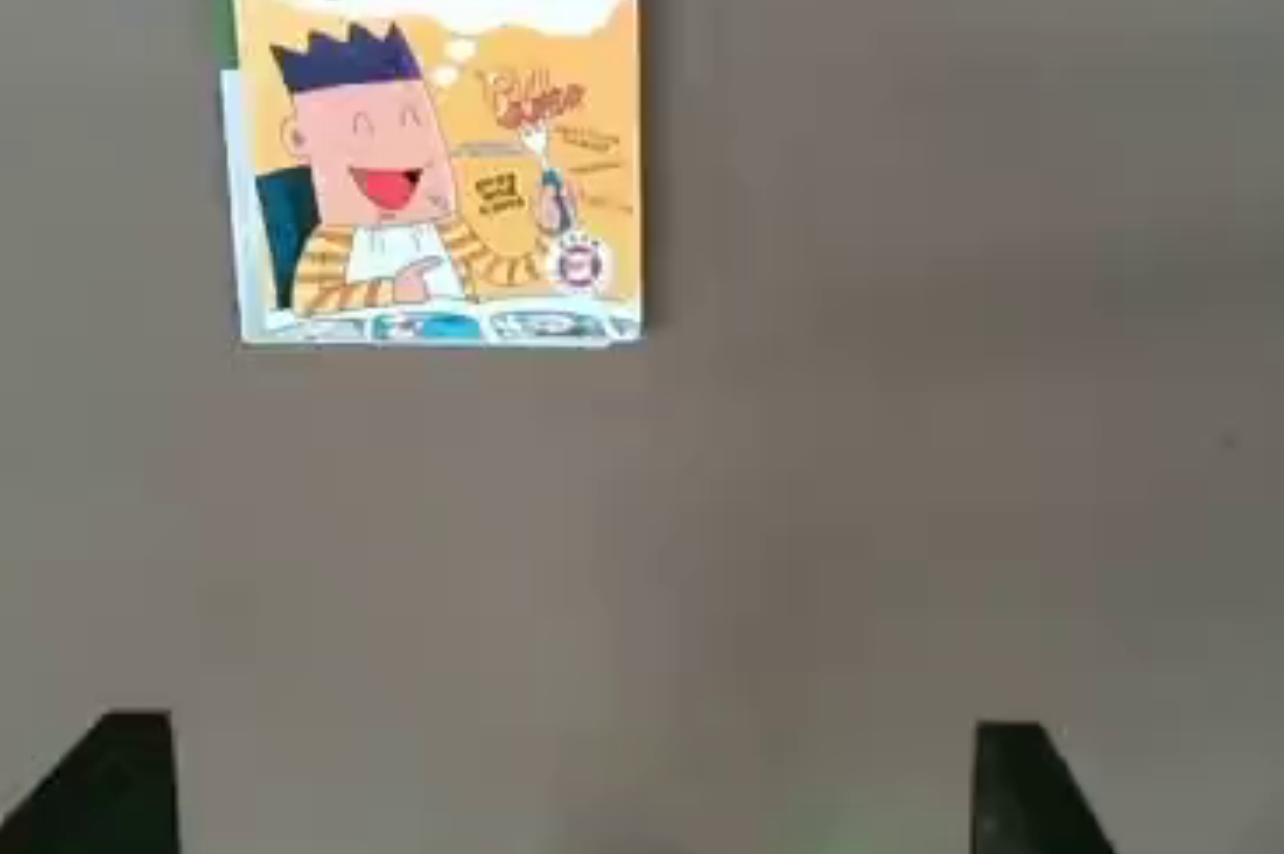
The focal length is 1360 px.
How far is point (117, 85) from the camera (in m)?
0.611
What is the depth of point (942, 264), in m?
0.632
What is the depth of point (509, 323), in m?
0.613
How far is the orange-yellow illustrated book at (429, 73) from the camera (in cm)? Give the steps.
Real size ≈ 17.9 cm
Edge pixels: (222, 77), (639, 70)
Apparent size = √((639 − 222)² + (77 − 70)²) = 417 px
Depth = focal length × real size / apparent size = 1360 × 17.9 / 417 = 58.4 cm
